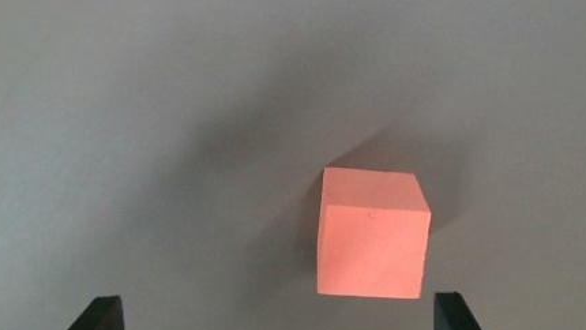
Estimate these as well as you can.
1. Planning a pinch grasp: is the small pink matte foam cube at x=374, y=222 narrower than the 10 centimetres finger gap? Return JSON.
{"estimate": true}
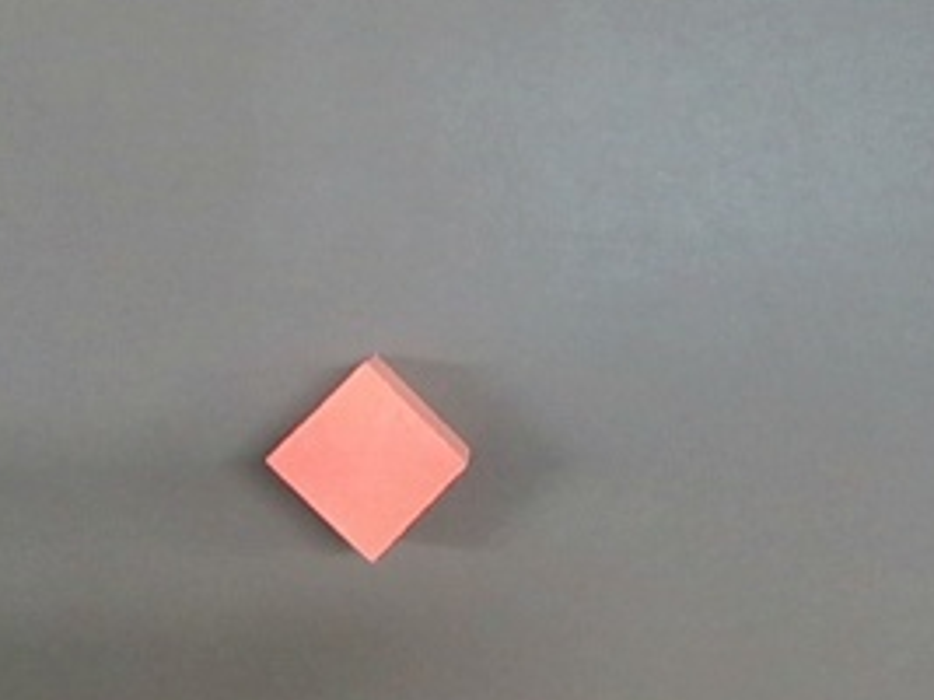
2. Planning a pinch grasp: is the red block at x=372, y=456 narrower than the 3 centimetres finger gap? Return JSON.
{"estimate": false}
